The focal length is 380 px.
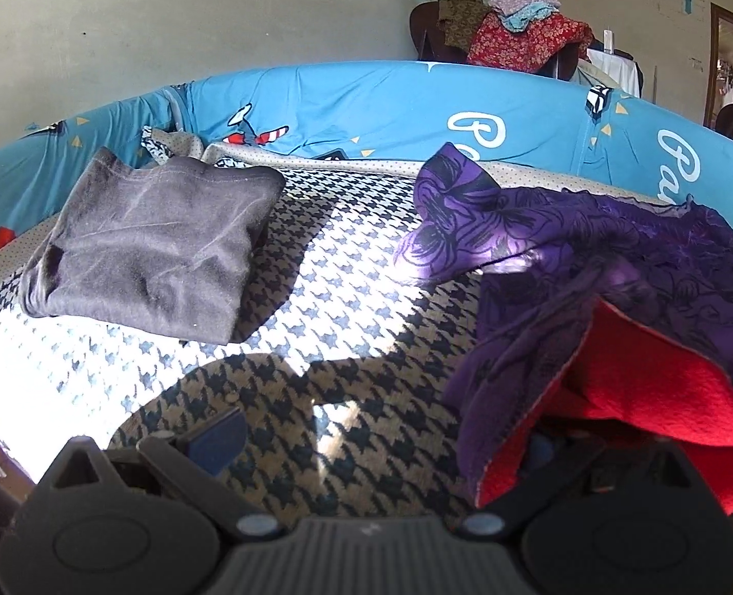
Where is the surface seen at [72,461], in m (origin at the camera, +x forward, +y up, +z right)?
(0.065, -0.038, -0.071)

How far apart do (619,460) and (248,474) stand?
6.54 inches

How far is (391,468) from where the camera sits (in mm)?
176

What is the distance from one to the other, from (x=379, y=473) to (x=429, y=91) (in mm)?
513

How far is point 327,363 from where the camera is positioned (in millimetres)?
238

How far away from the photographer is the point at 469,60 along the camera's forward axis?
118.5 cm

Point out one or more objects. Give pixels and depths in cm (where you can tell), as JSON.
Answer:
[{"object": "blue padded rail", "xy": [362, 107], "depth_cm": 53.0}, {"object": "folded grey garment", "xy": [151, 256], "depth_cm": 26.4}, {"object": "purple garment", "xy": [618, 286]}]

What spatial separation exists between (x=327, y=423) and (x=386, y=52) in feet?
4.932

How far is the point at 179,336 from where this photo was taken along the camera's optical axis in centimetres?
23.2

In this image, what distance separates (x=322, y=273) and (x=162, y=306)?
0.139m

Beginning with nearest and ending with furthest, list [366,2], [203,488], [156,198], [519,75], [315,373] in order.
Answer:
[203,488]
[315,373]
[156,198]
[519,75]
[366,2]

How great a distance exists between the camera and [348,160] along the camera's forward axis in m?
0.539

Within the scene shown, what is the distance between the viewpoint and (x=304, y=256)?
1.151 feet

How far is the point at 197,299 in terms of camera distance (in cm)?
23.9

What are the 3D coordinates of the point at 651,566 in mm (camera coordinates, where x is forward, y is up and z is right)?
(36, -42, 46)

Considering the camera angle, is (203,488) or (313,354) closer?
(203,488)

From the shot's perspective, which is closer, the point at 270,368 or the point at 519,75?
the point at 270,368

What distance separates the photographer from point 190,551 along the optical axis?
4.7cm
